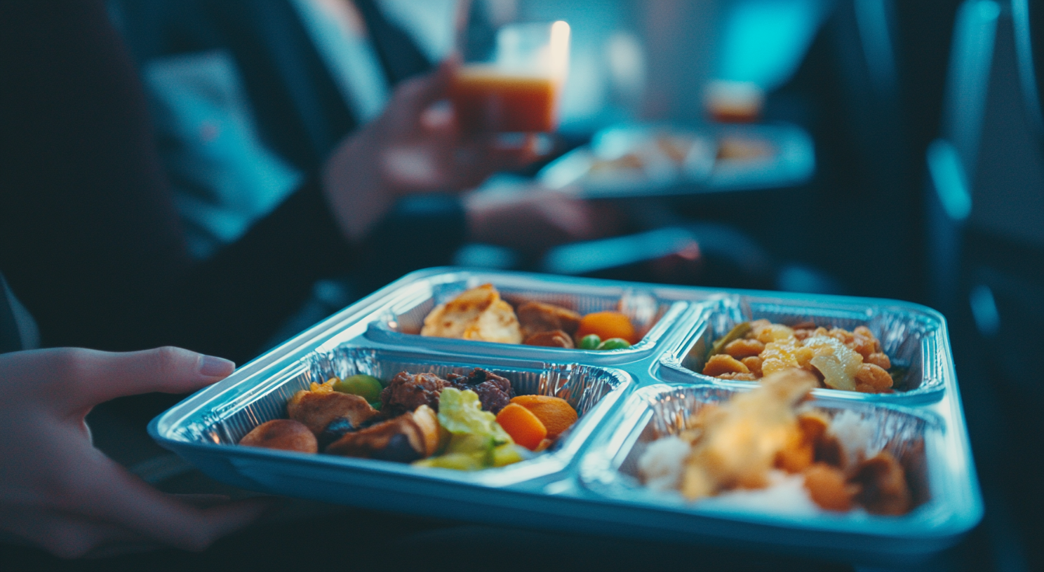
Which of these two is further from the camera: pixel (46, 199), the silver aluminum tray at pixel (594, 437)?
Pixel (46, 199) is deeper.

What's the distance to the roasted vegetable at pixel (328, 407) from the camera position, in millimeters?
The roasted vegetable at pixel (328, 407) sits about 337 millimeters away.

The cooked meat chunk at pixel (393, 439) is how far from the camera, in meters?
0.301 meters, roughly.

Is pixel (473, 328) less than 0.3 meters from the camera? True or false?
false

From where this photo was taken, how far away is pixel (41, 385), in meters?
0.302 meters or so.

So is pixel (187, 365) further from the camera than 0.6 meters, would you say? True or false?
false

